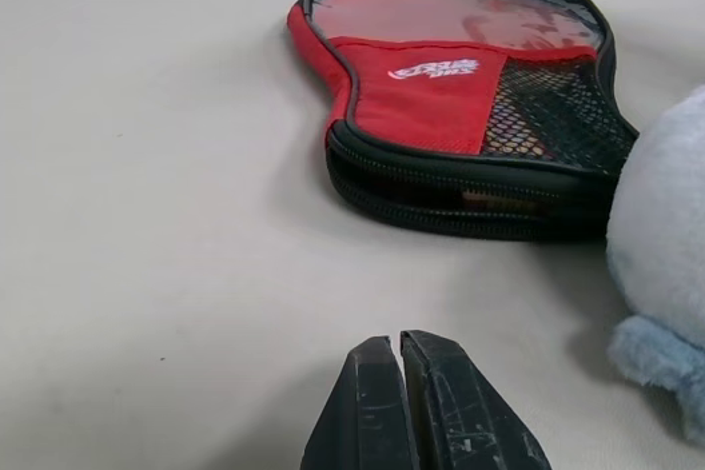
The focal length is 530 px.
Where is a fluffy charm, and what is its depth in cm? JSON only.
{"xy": [692, 210], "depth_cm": 11.7}
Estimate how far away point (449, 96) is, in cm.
18.9
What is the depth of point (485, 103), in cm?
18.8
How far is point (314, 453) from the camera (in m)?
0.070
